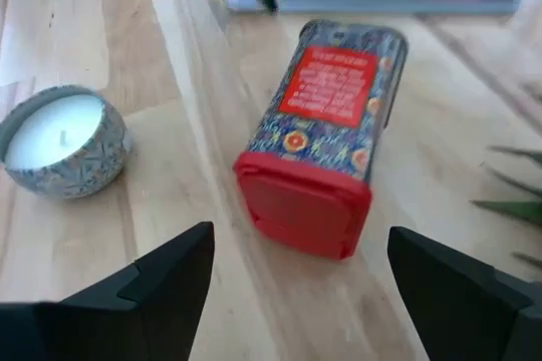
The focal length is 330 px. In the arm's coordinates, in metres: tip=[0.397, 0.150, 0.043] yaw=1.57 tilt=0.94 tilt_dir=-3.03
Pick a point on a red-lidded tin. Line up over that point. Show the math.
Red-lidded tin: at (302, 165)
Spot straight below the gripper: (313, 278)
Error right in the image ≈ 0.001 m
Error up in the image ≈ 0.018 m
Image right, in the arm's axes = (cos(yaw), sin(yaw)) = (cos(1.57), sin(1.57)) = (0.001, 1.000)
Image up, in the arm's axes = (-sin(yaw), cos(yaw)) = (-1.000, 0.001)
Move = error right × image right + error up × image up = 0.001 × (0.001, 1.000) + 0.018 × (-1.000, 0.001) = (-0.018, 0.001) m
Goal = tip + move = (0.397, 0.150) + (-0.018, 0.001) = (0.379, 0.151) m
Length of the move = √((-0.018)² + 0.001²) = 0.018 m
Lined up already (within 0.02 m)? 0.018 < 0.02, so yes
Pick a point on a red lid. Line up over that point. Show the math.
Red lid: at (308, 201)
Spot straight below the gripper: (313, 278)
Error right in the image ≈ 0.002 m
Error up in the image ≈ 0.010 m
Image right, in the arm's axes = (cos(yaw), sin(yaw)) = (cos(1.57), sin(1.57)) = (0.001, 1.000)
Image up, in the arm's axes = (-sin(yaw), cos(yaw)) = (-1.000, 0.001)
Move = error right × image right + error up × image up = 0.002 × (0.001, 1.000) + 0.010 × (-1.000, 0.001) = (-0.010, 0.002) m
Goal = tip + move = (0.397, 0.150) + (-0.010, 0.002) = (0.387, 0.152) m
Length of the move = √((-0.010)² + 0.002²) = 0.010 m
Lined up already (within 0.02 m)? 0.010 < 0.02, so yes
